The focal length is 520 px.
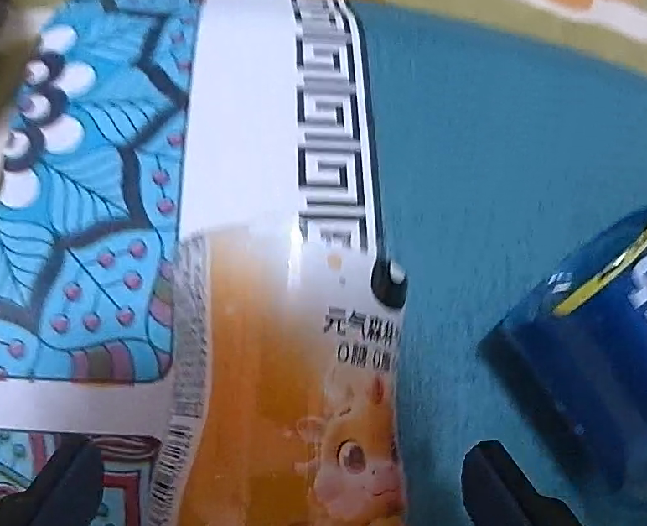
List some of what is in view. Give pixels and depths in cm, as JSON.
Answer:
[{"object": "orange cartoon-label cup", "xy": [289, 429], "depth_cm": 9.3}]

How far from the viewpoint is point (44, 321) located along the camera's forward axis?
0.462 feet

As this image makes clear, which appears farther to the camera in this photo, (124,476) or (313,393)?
(124,476)

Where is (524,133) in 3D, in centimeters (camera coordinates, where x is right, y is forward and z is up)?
(8.2, 19.6, 5.3)

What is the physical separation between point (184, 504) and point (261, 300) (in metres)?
0.043

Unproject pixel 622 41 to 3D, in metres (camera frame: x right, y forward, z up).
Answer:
(0.362, 0.507, 0.272)

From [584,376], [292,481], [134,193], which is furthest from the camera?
[134,193]

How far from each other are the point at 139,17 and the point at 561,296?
18.0cm

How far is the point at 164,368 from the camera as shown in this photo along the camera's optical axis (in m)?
0.144

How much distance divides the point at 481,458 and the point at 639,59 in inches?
23.78

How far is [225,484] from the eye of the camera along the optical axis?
89 millimetres

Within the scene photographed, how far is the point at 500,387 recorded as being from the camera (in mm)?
161

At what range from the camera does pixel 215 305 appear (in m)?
0.103

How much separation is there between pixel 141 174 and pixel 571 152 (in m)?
0.169

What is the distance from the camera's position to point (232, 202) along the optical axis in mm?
164

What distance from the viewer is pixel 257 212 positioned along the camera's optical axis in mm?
164

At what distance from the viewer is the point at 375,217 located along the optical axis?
17.1 cm

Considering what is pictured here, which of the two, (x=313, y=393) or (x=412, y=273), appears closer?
(x=313, y=393)
